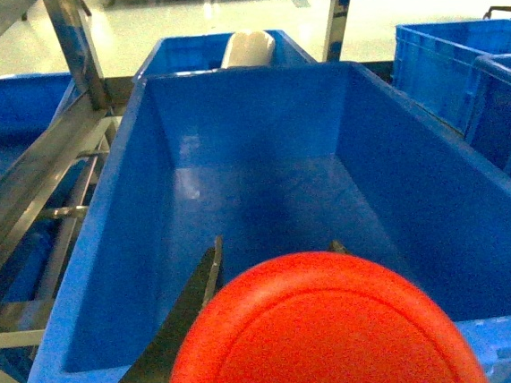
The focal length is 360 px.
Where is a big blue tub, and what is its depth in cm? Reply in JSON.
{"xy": [281, 161], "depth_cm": 65.4}
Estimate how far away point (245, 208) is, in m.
0.557
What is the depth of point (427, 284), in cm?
41.0
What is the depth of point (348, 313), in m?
0.064
